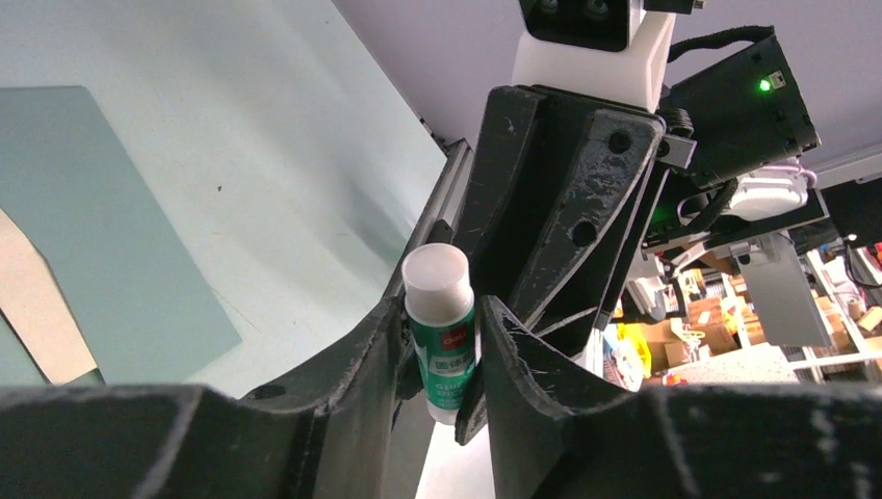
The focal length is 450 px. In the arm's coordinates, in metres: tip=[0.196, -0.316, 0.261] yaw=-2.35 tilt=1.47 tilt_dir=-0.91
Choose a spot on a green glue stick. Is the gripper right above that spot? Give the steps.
Green glue stick: at (439, 295)
Spot straight below the gripper: (137, 408)
Error right in the picture ≈ -0.025 m, ignoring height (the point only appears right of the landing spot because of the viewpoint)
Error up in the picture ≈ -0.010 m, ignoring height (the point only appears above the landing spot because of the viewpoint)
Picture right, in the arm's axes = (cos(yaw), sin(yaw)) = (cos(-2.35), sin(-2.35)) = (-0.703, -0.711)
Picture up, in the arm's axes = (-sin(yaw), cos(yaw)) = (0.711, -0.703)
Move = error right · picture right + error up · picture up = -0.025 · (-0.703, -0.711) + (-0.010) · (0.711, -0.703) = (0.010, 0.025) m
New position = tip + move = (0.196, -0.316) + (0.010, 0.025) = (0.206, -0.291) m
Length of the move = √(0.010² + 0.025²) = 0.027 m
Lined up (within 0.02 m)? 0.027 ≥ 0.02, so no
